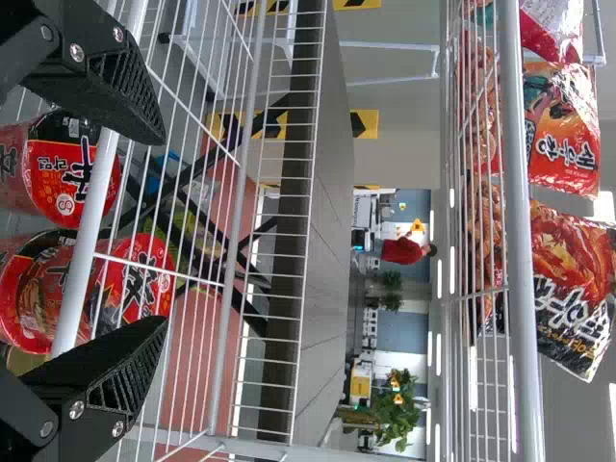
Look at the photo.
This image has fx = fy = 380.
whats closer to the camera point 526,31 or point 356,52
Answer in JSON.
Answer:
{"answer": "point 526,31"}
How much farther off is point 381,35 than point 602,113, in m? Answer in JSON.
Answer:
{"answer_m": 0.27}
camera to point 360,84 distance pls
I need it in m. Answer in JSON.
Answer:
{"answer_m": 1.59}
